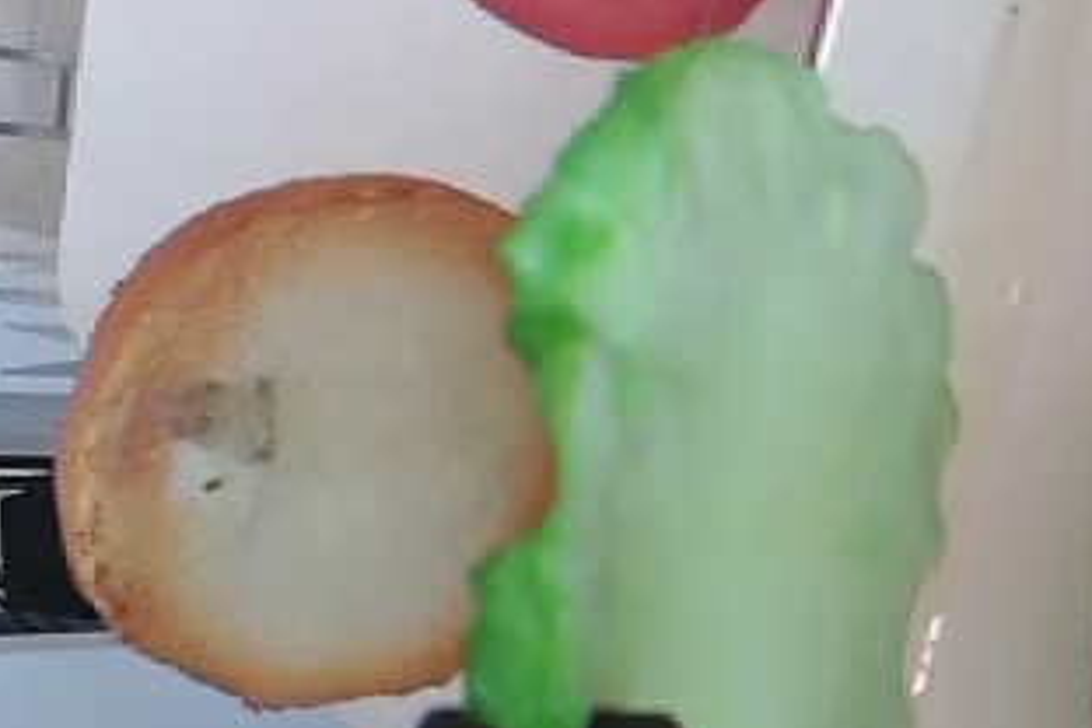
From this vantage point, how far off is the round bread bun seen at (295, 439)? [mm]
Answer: 274 millimeters
